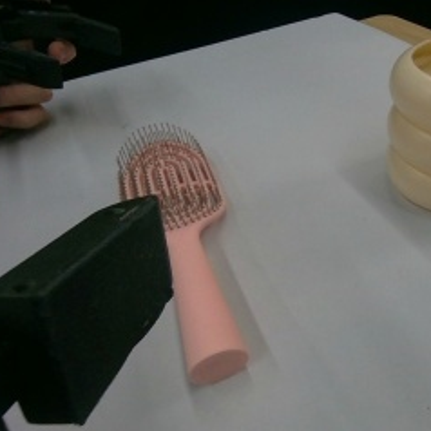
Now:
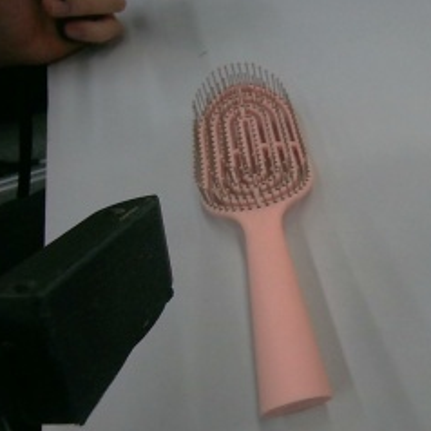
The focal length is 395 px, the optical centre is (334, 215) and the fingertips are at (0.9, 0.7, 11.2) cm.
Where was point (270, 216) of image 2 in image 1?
[189, 232]
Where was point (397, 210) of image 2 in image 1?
[297, 219]
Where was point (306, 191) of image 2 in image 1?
[220, 213]
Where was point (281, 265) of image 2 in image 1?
[199, 264]
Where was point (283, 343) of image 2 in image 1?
[202, 316]
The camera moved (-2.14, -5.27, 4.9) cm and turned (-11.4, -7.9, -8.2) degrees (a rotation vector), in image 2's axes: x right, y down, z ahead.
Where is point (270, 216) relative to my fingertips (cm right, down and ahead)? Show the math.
In image 1: (189, 232)
Lens distortion: small
Without the rotation = (189, 232) rotated by (11.4, 7.9, 8.2) degrees = (251, 137)
Parallax in y = 137 − 216 = -79 px
Pixels from centre = 137 − 215 = -78 px
Depth = (focal length × move down − pixels from centre × move ahead) / parallax = (395 × (-5.27) − (-78) × 4.9) / (-79) = (-2081.65 − (-382.2)) / (-79) = -1699.45 / (-79) = 21.5 cm
Right of the camera = (x − centre x) × depth / focal length = (270 − 334) × 21.5 / 395 = -3.5 cm
Down from the camera = (y − centre y) × depth / focal length = (216 − 215) × 21.5 / 395 = 0.1 cm
Offset = (right, down, depth) − fingertips = (-3.5, 0.1, 21.5) − (0.9, 0.7, 11.2) = (-4.4, -0.6, 10.3) cm
Is that point where the fingertips would close? no
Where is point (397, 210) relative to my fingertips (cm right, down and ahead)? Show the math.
In image 1: (297, 219)
Lens distortion: small
Without the rotation = (297, 219) rotated by (11.4, 7.9, 8.2) degrees = (357, 138)
Parallax in y = 138 − 210 = -72 px
Pixels from centre = 138 − 215 = -77 px
Depth = (focal length × move down − pixels from centre × move ahead) / parallax = (395 × (-5.27) − (-77) × 4.9) / (-72) = (-2081.65 − (-377.3)) / (-72) = -1704.35 / (-72) = 23.7 cm
Right of the camera = (x − centre x) × depth / focal length = (397 − 334) × 23.7 / 395 = 3.8 cm
Down from the camera = (y − centre y) × depth / focal length = (210 − 215) × 23.7 / 395 = -0.3 cm
Offset = (right, down, depth) − fingertips = (3.8, -0.3, 23.7) − (0.9, 0.7, 11.2) = (2.9, -1.0, 12.5) cm
Is that point where the fingertips would close? no
